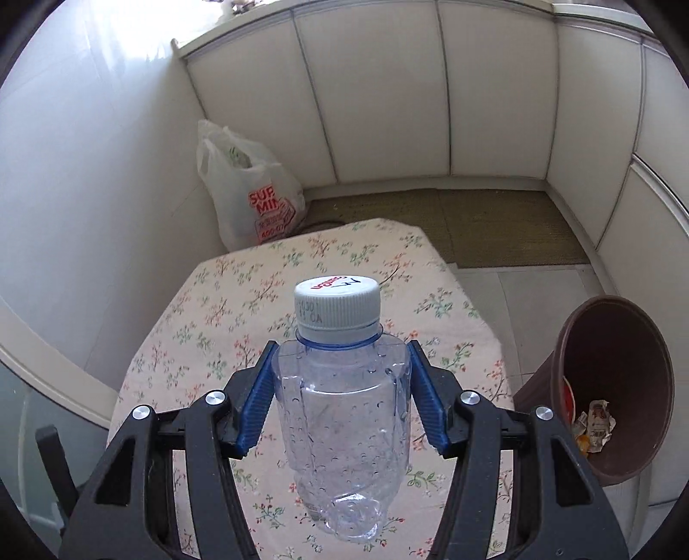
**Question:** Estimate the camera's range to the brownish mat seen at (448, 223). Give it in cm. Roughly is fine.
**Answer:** 80 centimeters

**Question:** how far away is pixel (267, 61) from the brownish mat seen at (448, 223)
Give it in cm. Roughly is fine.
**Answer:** 78 centimeters

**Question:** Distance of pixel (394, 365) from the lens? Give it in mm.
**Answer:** 93 millimeters

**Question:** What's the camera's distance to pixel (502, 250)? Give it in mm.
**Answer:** 689 millimeters

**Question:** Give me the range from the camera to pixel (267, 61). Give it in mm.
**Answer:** 575 millimeters

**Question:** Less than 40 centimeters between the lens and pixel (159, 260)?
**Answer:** No

